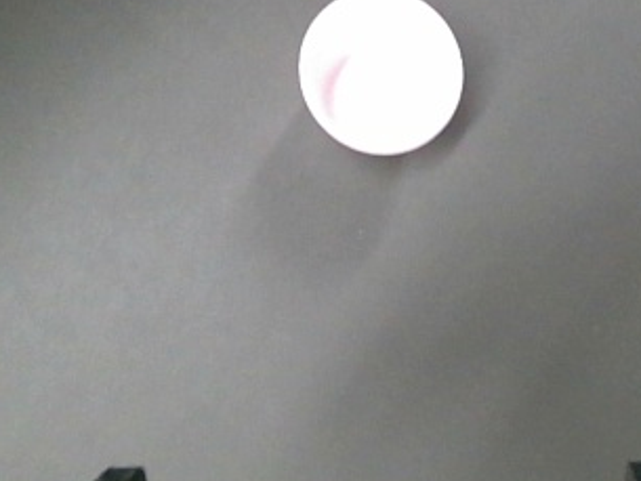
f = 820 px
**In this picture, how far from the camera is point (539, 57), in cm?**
about 45.7 centimeters

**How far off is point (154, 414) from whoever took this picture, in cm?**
about 45.3 centimeters

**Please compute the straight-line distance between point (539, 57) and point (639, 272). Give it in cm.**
about 13.9 centimeters

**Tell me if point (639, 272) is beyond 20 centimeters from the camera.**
yes

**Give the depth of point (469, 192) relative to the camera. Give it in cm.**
about 45.6 centimeters

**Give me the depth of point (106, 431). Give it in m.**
about 0.452 meters

